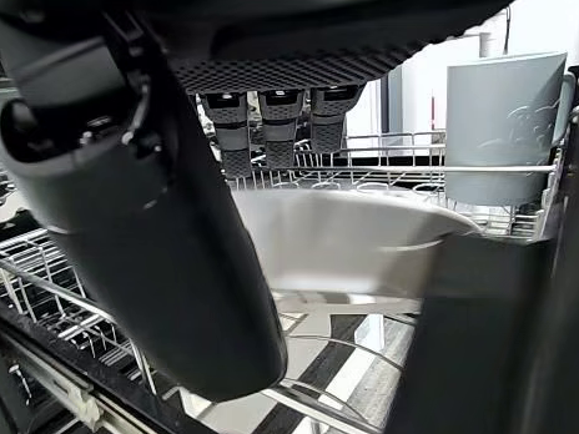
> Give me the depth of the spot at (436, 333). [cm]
8.8cm.
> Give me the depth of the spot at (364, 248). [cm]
13.6cm.
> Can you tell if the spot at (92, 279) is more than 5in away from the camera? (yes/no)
No.
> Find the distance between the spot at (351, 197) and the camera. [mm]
139mm.
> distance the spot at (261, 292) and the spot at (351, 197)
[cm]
7.3cm.
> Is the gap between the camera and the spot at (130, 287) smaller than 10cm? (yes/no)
Yes.
